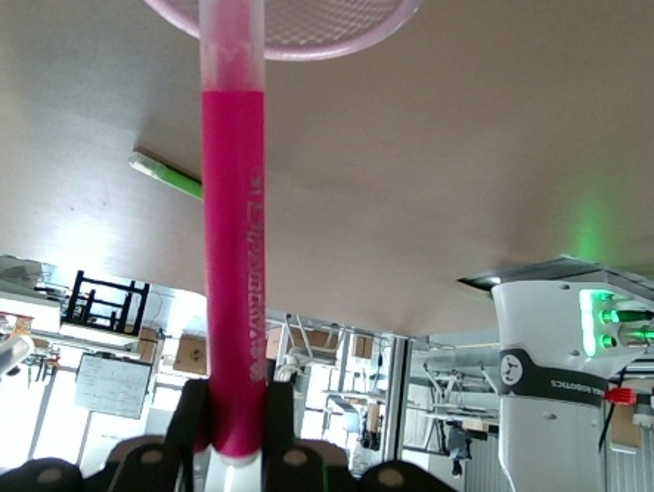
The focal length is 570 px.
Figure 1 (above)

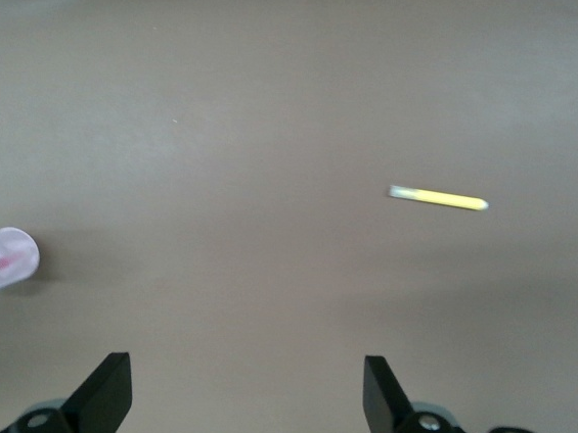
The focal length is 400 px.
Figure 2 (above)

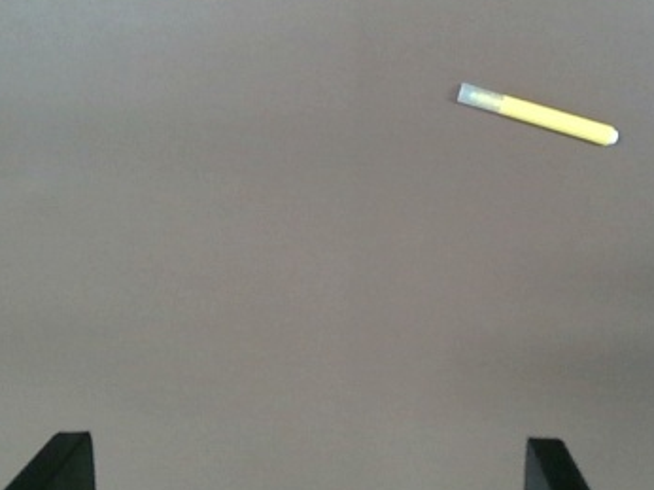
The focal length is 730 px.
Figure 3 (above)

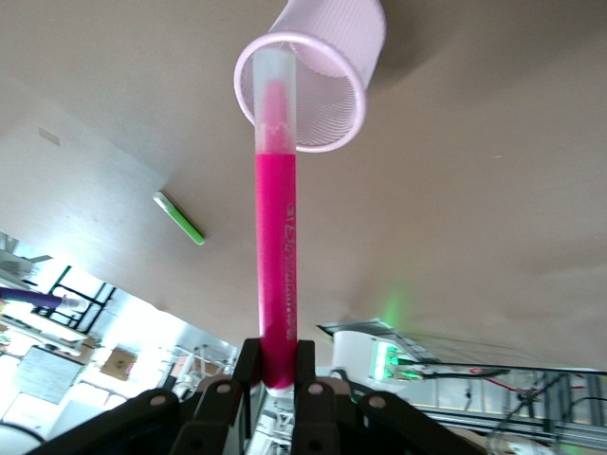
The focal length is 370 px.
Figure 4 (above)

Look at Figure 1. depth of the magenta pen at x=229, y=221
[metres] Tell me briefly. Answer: Estimated at 0.136 m.
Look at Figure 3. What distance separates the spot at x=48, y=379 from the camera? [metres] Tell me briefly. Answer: Maybe 0.676 m.
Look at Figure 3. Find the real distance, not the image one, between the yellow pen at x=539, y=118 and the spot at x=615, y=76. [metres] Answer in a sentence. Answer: They're about 0.069 m apart.
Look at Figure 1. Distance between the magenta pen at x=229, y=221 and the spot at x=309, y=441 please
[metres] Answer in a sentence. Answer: That's roughly 0.053 m.
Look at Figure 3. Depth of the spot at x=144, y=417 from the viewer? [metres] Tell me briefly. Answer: Roughly 0.676 m.
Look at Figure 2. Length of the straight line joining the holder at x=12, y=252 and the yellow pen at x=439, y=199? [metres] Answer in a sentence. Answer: That's roughly 0.605 m.
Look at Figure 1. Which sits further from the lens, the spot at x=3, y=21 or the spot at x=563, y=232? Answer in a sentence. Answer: The spot at x=563, y=232 is further.
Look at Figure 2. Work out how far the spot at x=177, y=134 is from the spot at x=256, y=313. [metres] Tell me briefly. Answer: ~0.289 m
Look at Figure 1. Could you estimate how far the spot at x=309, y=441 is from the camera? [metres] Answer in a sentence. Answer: That's 0.130 m.
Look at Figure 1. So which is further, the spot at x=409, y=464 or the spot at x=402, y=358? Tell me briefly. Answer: the spot at x=402, y=358
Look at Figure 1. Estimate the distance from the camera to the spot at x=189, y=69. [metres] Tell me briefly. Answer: Approximately 0.379 m.
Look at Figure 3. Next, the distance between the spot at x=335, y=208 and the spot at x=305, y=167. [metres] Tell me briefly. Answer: 0.043 m or so.
